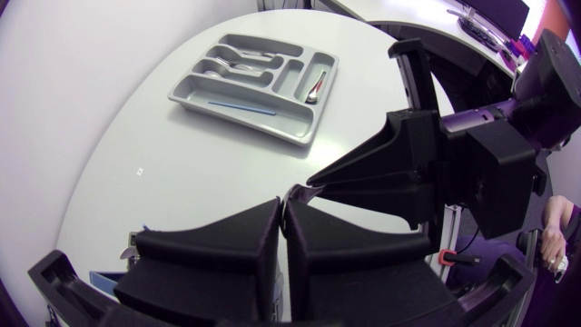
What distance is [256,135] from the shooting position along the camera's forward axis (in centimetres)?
43.4

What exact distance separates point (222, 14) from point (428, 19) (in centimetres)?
107.8

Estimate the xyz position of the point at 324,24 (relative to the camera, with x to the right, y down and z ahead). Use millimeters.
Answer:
(156, -455, 645)

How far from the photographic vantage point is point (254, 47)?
56.1cm

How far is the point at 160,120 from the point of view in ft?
1.57

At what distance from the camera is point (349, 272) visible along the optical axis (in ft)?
0.13

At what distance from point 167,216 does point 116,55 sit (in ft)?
1.72

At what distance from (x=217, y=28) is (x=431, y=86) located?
80.2 centimetres

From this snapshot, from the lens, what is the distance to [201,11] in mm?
692

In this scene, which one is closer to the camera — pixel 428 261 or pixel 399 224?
pixel 428 261

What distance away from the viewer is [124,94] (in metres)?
0.53

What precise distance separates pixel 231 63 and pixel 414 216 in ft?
1.89

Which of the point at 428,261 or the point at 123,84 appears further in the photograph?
the point at 123,84

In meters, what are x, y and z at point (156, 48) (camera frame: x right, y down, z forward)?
(-0.455, -0.362, 0.583)

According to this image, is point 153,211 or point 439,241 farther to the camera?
point 153,211

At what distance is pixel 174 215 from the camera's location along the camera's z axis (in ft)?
1.18

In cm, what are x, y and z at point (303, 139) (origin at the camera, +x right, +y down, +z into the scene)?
(4.1, -1.6, 38.4)

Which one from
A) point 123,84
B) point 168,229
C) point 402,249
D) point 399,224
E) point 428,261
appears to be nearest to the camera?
point 402,249

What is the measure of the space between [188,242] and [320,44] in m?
0.66

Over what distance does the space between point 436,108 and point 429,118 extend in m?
0.01

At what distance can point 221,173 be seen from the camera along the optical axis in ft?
1.30

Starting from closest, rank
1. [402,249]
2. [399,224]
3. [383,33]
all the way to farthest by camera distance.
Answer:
[402,249] → [399,224] → [383,33]

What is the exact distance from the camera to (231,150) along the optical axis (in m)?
0.42
